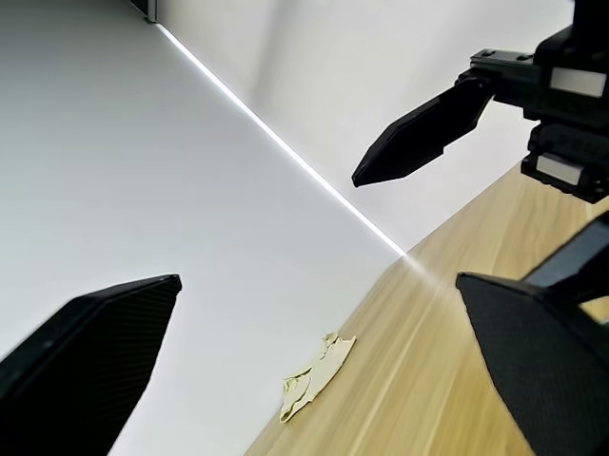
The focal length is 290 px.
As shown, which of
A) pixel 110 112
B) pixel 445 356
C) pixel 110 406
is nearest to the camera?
pixel 110 406

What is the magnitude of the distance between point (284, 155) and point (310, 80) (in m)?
0.25

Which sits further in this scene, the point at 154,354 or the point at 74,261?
the point at 74,261

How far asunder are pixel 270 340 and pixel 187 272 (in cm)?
26.9

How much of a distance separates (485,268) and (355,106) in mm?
647

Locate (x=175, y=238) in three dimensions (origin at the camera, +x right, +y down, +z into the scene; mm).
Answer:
(-346, -25, 747)

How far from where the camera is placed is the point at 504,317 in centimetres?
7.2

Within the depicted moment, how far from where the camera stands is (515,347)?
68mm

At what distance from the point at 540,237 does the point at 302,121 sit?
0.80m

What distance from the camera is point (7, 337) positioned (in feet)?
1.67

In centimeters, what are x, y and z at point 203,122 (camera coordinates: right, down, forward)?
(-35.6, -42.6, 96.9)

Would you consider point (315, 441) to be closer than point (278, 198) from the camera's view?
Yes

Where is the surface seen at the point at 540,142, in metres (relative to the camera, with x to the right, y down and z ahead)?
(0.122, -0.055, 0.151)

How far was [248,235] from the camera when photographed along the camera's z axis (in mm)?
838

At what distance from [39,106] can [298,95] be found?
2.406ft

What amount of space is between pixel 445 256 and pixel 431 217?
29.4 cm

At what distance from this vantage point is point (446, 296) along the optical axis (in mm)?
469

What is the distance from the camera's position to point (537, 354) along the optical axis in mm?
61

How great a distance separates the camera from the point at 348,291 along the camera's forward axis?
34.46 inches

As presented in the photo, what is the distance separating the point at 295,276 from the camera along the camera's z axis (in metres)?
0.83

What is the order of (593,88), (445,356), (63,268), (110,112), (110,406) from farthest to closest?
(110,112)
(63,268)
(445,356)
(593,88)
(110,406)

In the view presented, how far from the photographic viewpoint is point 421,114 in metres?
0.17
